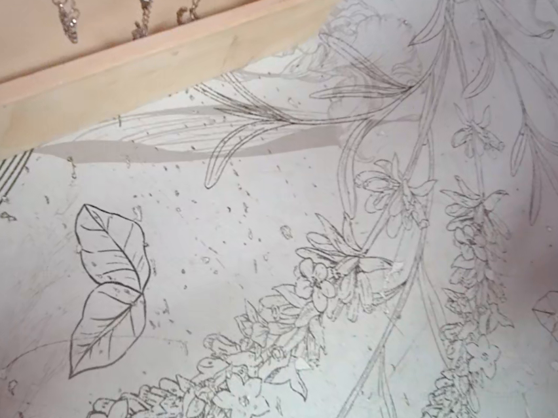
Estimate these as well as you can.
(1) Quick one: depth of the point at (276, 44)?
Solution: 0.241 m
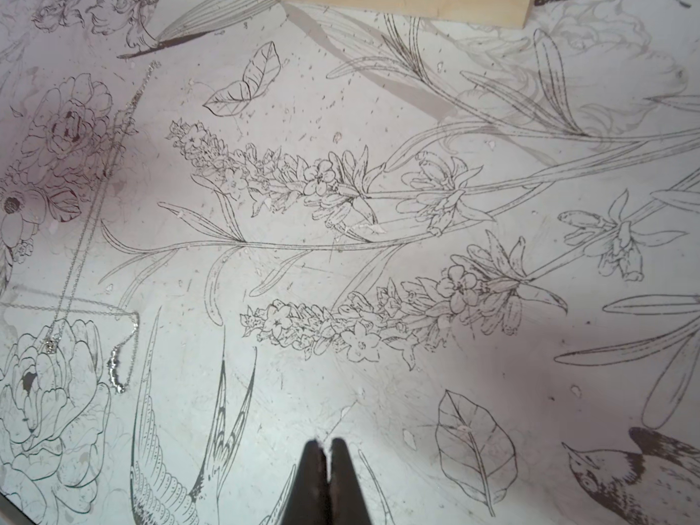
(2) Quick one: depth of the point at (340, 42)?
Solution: 0.227 m
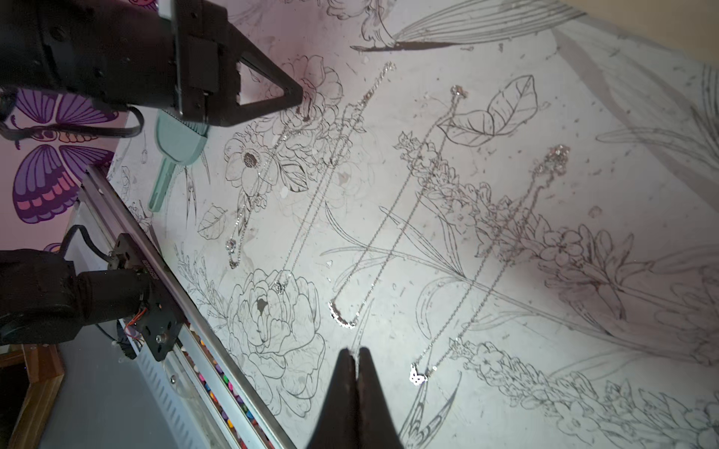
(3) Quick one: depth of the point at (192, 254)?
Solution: 0.330 m
